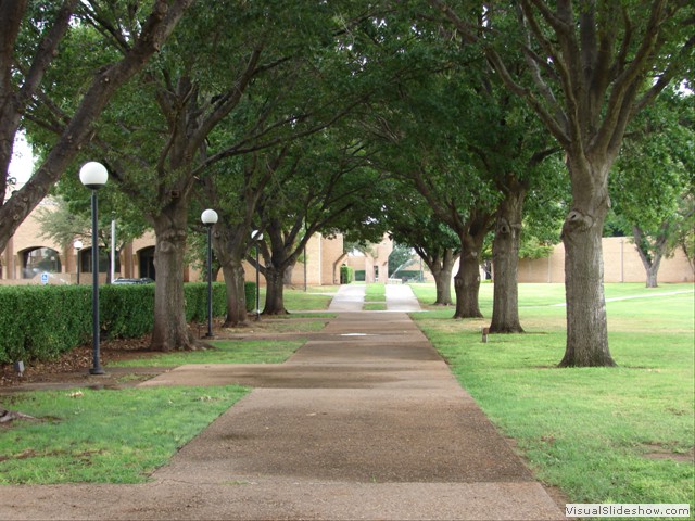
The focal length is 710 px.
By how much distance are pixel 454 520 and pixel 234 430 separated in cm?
324

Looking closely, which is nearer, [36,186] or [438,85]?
[36,186]

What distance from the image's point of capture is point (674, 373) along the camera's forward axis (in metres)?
11.4

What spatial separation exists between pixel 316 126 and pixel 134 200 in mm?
4587

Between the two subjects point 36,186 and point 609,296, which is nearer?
point 36,186

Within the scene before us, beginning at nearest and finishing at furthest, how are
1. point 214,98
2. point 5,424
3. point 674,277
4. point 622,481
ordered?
point 622,481 < point 5,424 < point 214,98 < point 674,277

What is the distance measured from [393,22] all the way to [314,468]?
11.1m

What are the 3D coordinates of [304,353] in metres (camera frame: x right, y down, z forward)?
(-0.91, 1.97, 15.10)

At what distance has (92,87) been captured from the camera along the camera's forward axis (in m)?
7.80

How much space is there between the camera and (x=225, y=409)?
8.25 metres

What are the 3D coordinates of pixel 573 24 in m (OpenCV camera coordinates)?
(3.85, -4.01, 12.12)

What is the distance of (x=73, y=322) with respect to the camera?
13797 mm

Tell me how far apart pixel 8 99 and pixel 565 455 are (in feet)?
21.8

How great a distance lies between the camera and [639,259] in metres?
73.6

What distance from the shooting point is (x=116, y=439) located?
21.6 ft

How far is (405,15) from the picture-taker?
13484mm

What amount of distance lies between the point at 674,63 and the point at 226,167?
12.6 meters

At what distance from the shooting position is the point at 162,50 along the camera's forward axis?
44.7 ft

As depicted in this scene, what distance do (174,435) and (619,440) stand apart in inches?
164

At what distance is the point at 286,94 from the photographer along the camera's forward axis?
15.7 meters

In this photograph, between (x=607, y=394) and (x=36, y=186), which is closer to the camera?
(x=36, y=186)

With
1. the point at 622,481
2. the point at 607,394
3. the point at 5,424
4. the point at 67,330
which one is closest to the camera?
the point at 622,481

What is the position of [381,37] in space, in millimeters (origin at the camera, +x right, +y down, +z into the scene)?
(795, -5187, 16578)
